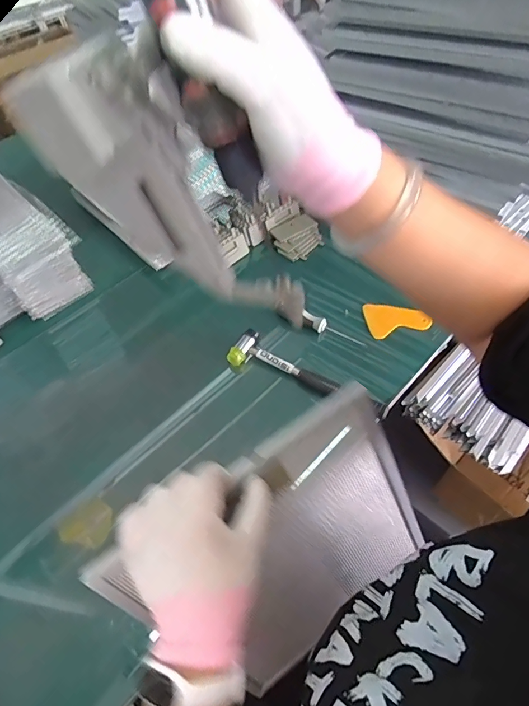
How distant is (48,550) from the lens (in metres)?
0.990

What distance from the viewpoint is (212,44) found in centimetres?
19.9

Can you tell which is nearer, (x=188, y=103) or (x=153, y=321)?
(x=188, y=103)

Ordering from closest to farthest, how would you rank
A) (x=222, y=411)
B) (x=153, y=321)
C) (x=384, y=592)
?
(x=384, y=592), (x=222, y=411), (x=153, y=321)

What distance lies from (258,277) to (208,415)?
0.275 metres

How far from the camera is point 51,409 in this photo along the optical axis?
1008 millimetres

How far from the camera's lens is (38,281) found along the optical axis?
66.0 cm

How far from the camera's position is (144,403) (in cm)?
107.6

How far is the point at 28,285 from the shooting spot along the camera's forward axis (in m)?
0.654

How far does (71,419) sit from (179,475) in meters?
0.786

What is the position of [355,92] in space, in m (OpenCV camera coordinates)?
(0.129, -0.372, 0.595)

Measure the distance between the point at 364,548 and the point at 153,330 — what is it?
26.00 inches

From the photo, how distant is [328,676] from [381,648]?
41mm

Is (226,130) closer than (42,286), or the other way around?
(226,130)

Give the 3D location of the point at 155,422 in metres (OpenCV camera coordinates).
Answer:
(-0.281, 0.178, 1.095)

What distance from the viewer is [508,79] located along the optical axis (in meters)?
0.491

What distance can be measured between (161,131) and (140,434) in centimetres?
94.3

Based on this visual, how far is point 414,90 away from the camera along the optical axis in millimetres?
556

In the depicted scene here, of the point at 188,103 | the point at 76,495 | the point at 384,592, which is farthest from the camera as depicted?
the point at 76,495

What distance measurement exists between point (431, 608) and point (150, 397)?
88.3 centimetres

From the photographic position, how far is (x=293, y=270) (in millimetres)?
776

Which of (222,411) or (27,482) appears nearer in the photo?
(222,411)

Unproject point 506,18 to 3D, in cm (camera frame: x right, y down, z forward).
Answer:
(26.2, -36.3, 45.0)
